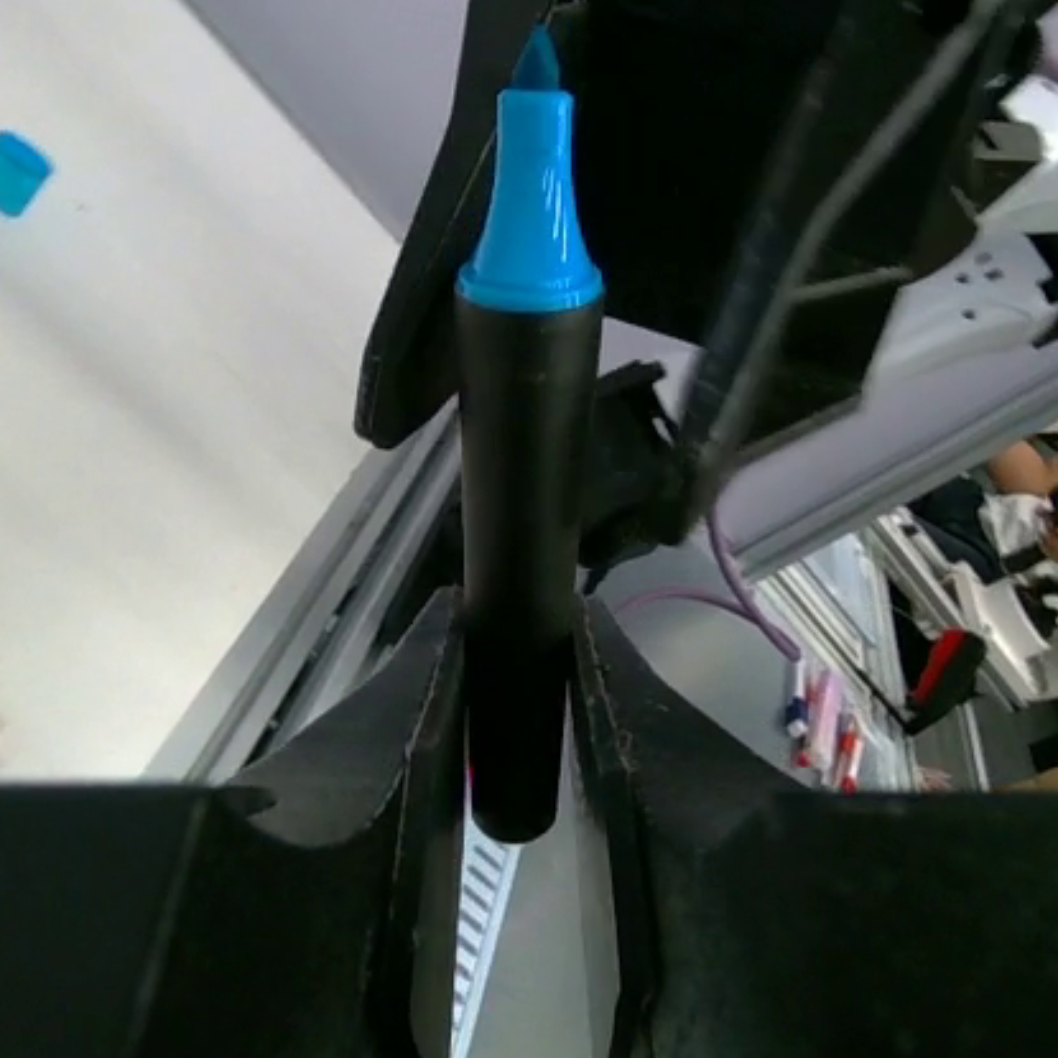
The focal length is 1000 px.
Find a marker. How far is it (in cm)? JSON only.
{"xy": [531, 284], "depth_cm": 10.3}
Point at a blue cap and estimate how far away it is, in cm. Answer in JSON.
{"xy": [11, 169], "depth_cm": 42.5}
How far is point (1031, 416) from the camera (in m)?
0.759
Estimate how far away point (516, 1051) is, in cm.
41.8
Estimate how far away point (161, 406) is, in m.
0.451
